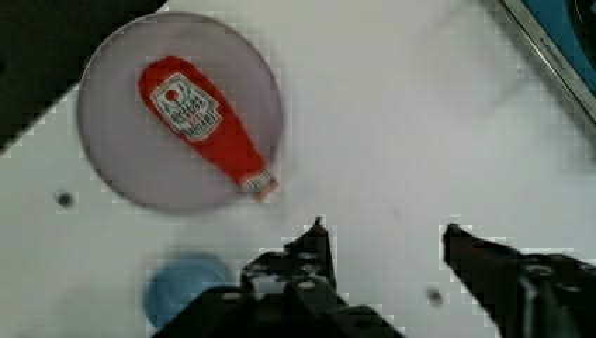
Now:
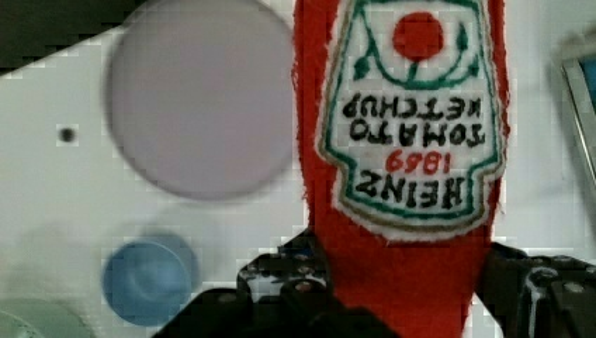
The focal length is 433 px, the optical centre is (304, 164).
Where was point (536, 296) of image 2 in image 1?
on the gripper
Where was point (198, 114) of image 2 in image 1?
[214, 183]
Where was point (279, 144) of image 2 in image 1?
[293, 182]
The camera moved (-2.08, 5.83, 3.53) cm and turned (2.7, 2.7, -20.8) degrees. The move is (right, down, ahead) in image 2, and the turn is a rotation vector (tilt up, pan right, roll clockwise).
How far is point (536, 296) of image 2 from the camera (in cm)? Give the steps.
In image 1: it moves with the camera, so can't triangulate
Estimated depth ≈ 11.6 cm
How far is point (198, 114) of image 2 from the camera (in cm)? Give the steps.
In image 1: (214, 183)
Lens distortion: small
Without the rotation = (214, 183) rotated by (-2.7, -2.7, 20.8) degrees = (188, 166)
Shift in y = 166 - 114 = 52 px
Pixels from centre = 166 - 164 = 2 px
Depth = (focal length · move down - pixels from centre · move ahead) / shift = (433 · 5.83 - 2 · 3.53) / 52 = (2524.39 - 7.06) / 52 = 2517.33 / 52 = 48.4 cm
